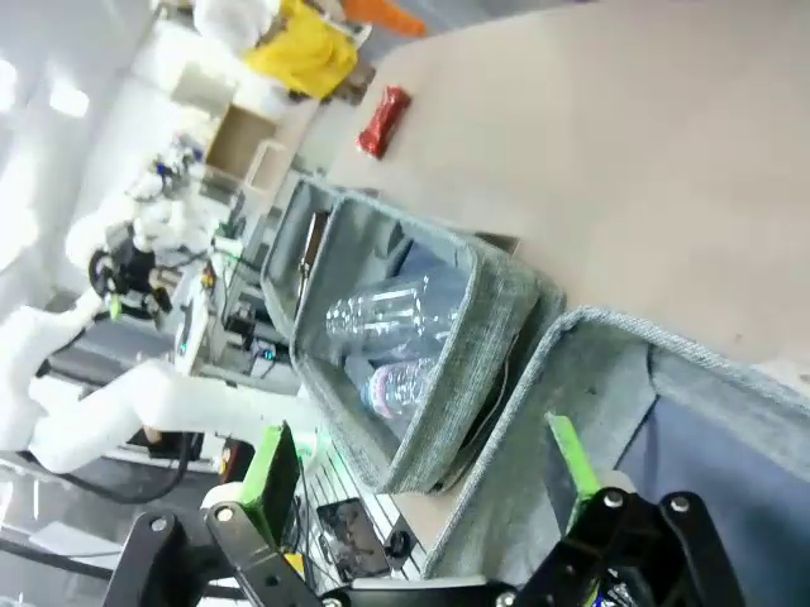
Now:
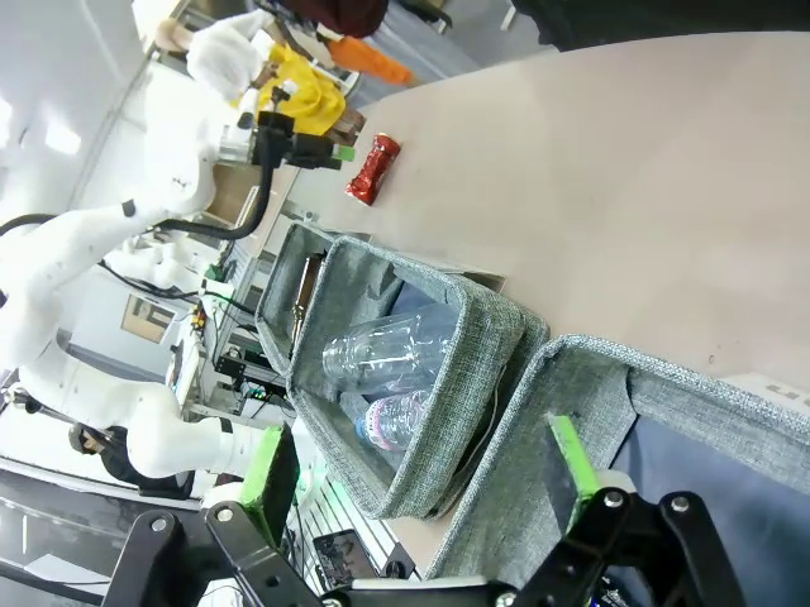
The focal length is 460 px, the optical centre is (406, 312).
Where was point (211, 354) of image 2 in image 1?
[221, 314]
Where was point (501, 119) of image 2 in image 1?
[517, 73]
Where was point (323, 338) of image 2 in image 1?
[327, 300]
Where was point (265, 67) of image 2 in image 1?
[274, 21]
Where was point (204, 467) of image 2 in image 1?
[212, 430]
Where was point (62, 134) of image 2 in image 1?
[69, 95]
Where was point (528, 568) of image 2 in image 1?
[534, 553]
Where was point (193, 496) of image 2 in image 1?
[202, 457]
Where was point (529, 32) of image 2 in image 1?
out of view
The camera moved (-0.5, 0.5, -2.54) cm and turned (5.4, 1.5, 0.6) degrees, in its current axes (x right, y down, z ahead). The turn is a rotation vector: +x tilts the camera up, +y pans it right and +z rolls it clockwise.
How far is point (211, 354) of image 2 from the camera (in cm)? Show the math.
Match in image 1: (221, 314)
Lens distortion: too large to triangulate
Depth by eye ≈ 225.8 cm
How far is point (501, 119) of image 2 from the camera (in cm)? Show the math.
Match in image 1: (517, 73)
Lens distortion: too large to triangulate
Depth by eye ≈ 56.0 cm
